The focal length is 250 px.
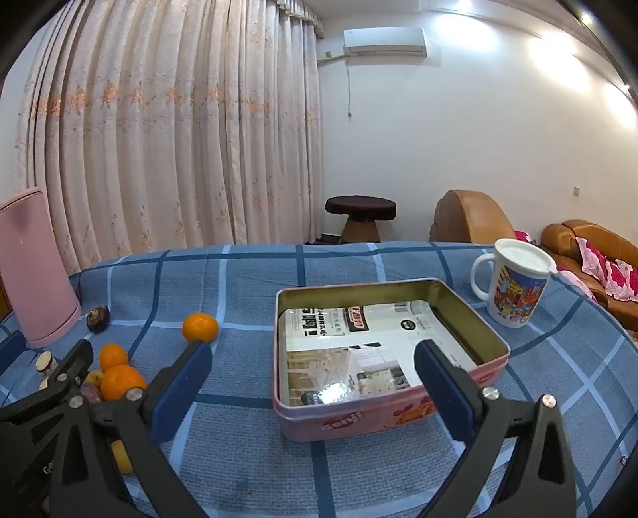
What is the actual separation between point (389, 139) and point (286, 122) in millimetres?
1030

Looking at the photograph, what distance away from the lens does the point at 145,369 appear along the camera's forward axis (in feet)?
0.662

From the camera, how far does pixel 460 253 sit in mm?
339

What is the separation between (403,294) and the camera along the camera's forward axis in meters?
0.292

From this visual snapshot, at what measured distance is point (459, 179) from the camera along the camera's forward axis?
1924 mm

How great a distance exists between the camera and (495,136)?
5.089ft

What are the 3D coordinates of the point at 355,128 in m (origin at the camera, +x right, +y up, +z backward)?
(0.454, 1.478, -2.151)

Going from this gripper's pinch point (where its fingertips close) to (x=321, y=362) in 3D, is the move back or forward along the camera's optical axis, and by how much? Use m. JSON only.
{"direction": "forward", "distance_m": 0.099}

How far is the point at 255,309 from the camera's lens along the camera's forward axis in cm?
30.0

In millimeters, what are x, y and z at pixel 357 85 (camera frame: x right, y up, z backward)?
(473, 1912, -1912)

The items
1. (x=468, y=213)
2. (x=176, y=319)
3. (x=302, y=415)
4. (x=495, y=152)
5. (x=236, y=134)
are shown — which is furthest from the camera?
(x=495, y=152)

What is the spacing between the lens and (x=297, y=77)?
166.3 centimetres

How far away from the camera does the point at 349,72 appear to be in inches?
73.49

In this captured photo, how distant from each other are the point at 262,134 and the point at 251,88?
363 mm

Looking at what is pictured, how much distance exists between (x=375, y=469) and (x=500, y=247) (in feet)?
0.983

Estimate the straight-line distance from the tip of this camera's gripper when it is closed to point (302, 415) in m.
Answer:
0.054

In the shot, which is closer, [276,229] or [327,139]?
[276,229]

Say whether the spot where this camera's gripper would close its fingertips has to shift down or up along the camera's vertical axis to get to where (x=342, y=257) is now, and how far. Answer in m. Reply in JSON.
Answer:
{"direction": "up", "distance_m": 0.058}

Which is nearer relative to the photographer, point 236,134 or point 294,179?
point 236,134

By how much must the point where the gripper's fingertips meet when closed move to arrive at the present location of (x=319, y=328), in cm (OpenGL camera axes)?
(0.9, -2.6, -14.1)

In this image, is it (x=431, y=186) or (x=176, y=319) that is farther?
(x=431, y=186)

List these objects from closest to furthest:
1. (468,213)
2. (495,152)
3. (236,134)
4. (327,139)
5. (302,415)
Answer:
(302,415), (468,213), (236,134), (495,152), (327,139)

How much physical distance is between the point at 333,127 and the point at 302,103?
49.7 centimetres

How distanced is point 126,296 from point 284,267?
0.828 feet

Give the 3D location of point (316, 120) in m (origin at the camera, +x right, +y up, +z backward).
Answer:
(0.050, 1.502, -2.073)

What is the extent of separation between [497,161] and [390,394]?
2570mm

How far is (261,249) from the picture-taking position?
13.39 inches
